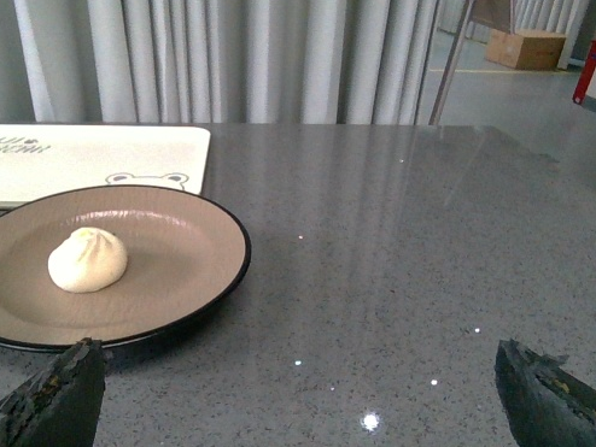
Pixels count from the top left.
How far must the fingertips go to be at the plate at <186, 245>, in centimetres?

31.8 centimetres

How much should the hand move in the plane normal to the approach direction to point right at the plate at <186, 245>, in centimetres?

6.3 centimetres to the left, then 13.6 centimetres down

